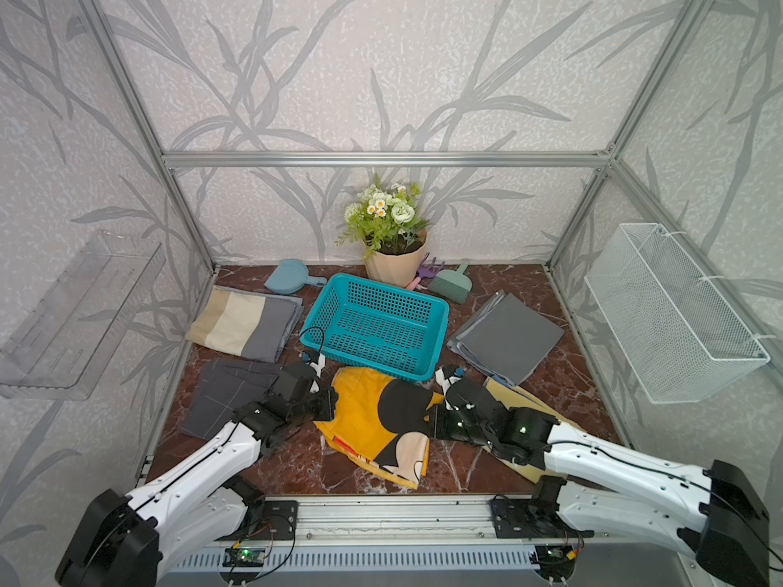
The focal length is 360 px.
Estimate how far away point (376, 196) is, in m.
0.891
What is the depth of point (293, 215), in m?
1.132
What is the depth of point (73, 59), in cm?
69.9
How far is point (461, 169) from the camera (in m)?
1.026
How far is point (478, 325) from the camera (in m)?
1.058
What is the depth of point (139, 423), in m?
0.901
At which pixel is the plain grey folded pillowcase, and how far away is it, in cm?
(503, 327), 108.6 cm
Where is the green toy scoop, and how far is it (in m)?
(453, 284), 1.171 m
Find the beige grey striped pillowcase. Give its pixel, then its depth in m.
(246, 324), 1.063 m
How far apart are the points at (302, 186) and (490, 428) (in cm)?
81.3
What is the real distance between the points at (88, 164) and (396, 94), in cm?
68.9
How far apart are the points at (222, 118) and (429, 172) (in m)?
0.559
